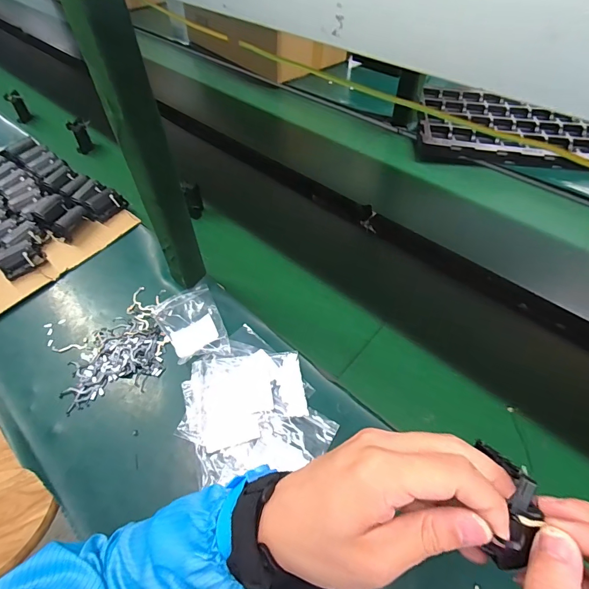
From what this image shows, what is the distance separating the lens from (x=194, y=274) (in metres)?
0.602

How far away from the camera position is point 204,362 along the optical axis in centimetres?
53.9

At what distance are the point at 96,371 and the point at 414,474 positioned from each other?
490 millimetres

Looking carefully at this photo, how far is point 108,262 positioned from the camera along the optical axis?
672 millimetres

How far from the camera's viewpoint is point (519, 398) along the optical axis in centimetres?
63.5

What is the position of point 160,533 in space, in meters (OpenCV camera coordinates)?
(-0.104, 0.185, 0.292)

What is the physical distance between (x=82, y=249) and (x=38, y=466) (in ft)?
1.243

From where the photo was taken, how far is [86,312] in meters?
0.608

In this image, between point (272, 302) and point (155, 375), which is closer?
point (155, 375)

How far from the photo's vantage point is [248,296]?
0.619 meters

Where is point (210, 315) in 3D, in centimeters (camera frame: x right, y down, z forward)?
(-13.1, 3.3, 58.5)

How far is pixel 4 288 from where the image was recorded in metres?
0.626

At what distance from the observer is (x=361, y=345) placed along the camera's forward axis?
0.572m

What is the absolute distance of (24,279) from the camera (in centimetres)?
64.2

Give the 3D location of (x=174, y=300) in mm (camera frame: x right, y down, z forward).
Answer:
(-196, 10, 605)

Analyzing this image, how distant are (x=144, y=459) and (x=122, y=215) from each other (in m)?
0.469

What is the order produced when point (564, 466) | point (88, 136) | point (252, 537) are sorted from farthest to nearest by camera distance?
point (88, 136) → point (564, 466) → point (252, 537)

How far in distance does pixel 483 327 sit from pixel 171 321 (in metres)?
0.526

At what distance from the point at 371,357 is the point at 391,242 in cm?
26.5

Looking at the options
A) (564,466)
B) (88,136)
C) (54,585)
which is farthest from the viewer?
(88,136)

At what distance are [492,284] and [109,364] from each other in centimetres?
63.2

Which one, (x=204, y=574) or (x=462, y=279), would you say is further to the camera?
(x=462, y=279)

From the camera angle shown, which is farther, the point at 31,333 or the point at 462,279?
the point at 462,279
